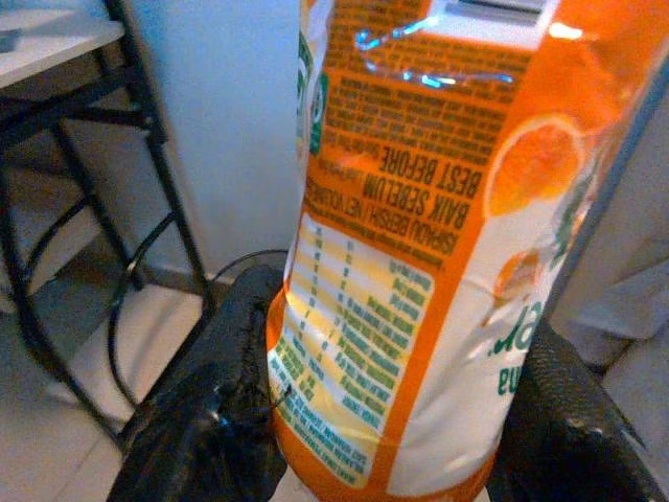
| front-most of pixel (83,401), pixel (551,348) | Pixel (551,348) |
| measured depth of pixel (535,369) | 6.3 cm |
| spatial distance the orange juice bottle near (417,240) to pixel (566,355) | 3.2 cm |
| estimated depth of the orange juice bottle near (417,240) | 5.5 cm |
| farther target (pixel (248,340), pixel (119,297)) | Pixel (119,297) |
